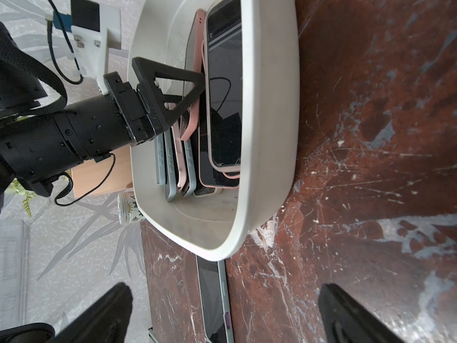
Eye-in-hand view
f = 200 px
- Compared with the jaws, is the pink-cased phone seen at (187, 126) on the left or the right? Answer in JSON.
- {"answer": "left"}
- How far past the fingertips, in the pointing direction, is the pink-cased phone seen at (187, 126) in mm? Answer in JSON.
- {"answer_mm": 213}
